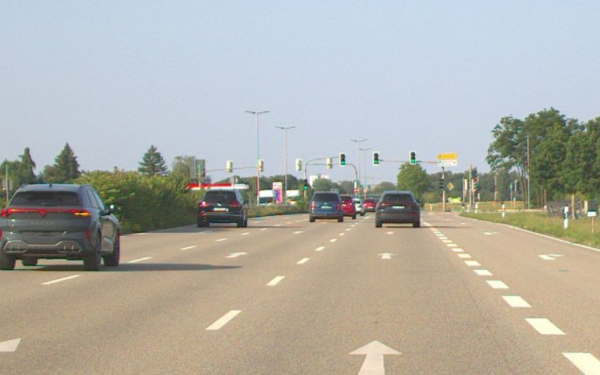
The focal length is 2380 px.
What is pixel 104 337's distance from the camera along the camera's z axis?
23.9m

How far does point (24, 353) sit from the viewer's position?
70.0ft

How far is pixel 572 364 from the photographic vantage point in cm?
2012

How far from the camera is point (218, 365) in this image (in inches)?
785

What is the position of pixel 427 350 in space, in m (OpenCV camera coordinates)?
(1.17, 1.50, 21.96)

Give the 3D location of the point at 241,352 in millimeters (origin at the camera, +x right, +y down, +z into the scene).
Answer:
(-523, 1484, 21628)

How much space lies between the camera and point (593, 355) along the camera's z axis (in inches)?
835

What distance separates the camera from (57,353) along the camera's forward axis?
70.4ft

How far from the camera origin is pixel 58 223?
42171 millimetres

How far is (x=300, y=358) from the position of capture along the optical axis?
2091cm

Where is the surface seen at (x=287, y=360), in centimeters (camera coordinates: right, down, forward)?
(-10, 149, 2067)

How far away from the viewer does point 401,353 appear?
70.3ft

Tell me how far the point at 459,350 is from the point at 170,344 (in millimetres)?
2778
